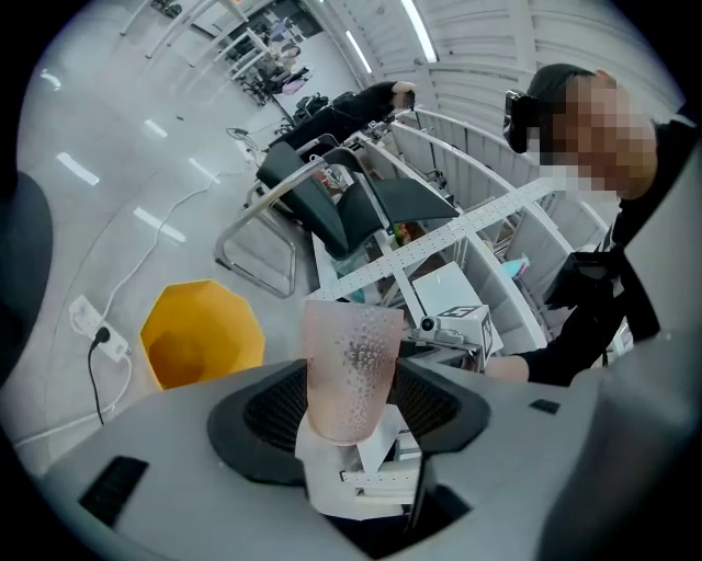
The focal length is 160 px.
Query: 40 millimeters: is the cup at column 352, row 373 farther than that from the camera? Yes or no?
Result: Yes
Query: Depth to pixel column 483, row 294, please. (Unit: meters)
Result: 0.889 meters
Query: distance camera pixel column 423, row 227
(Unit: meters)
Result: 1.423 meters
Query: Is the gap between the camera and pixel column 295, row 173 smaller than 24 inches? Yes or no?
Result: Yes
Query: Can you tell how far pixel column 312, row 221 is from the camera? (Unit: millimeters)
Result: 539 millimeters
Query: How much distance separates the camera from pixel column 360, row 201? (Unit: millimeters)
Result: 788 millimeters
